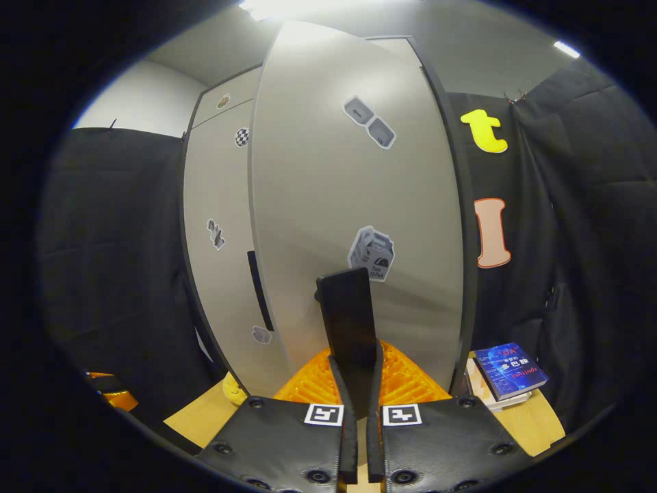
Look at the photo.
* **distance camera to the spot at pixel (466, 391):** 40.1 cm
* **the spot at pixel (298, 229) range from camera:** 13.8 cm
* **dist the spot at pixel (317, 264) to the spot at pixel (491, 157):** 94.0 cm
